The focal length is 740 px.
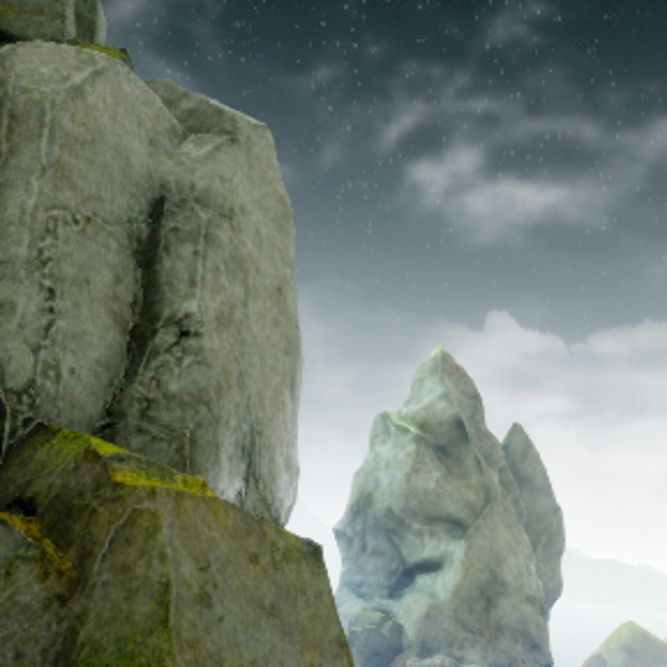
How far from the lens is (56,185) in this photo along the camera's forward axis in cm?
1101

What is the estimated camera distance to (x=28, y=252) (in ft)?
34.8

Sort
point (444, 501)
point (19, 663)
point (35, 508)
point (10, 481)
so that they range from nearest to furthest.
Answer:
point (19, 663), point (35, 508), point (10, 481), point (444, 501)

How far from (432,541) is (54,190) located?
49.7 metres

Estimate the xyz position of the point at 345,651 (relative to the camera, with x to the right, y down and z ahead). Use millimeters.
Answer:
(189, 3858, 9348)

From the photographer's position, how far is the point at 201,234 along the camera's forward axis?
515 inches

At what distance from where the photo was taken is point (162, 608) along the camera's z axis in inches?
300

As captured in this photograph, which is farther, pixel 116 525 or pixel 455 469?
pixel 455 469

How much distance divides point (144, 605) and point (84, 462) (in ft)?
6.78

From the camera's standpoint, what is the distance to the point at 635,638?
7191 centimetres

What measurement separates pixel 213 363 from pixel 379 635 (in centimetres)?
4168

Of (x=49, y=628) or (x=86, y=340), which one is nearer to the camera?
(x=49, y=628)

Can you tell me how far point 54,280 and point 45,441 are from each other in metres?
2.40

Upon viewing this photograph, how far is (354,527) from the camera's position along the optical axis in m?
61.2

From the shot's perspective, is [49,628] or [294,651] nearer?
[49,628]

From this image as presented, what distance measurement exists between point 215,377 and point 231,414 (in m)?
0.73

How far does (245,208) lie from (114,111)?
3.60 metres

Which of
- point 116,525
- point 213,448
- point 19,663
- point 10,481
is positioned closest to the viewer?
point 19,663

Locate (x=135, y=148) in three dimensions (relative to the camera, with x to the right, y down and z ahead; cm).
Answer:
(-334, -321, 1277)

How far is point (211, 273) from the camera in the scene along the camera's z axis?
43.1 ft

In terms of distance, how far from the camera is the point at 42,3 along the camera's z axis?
63.3 ft

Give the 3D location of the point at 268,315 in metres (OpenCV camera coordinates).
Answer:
(-1.27, -0.44, 15.43)

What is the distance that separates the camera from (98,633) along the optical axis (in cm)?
730
